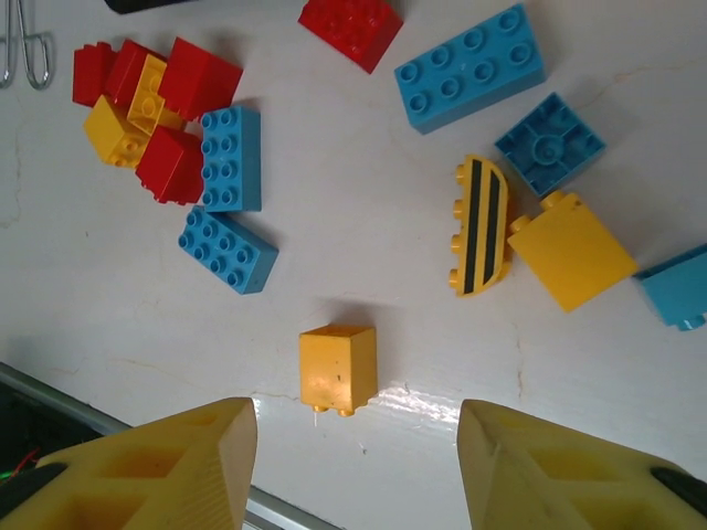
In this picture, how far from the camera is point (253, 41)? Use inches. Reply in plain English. Point (253, 41) has a depth from the camera of 11 inches.
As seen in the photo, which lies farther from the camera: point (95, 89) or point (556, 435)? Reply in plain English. Measured from the camera, the farther of point (95, 89) and point (556, 435) is point (95, 89).
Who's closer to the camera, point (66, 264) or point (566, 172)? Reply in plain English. Of point (66, 264) and point (566, 172), nearest the camera position is point (566, 172).
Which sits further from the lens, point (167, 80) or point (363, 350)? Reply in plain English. Depth comparison of point (363, 350) and point (167, 80): the farther is point (167, 80).
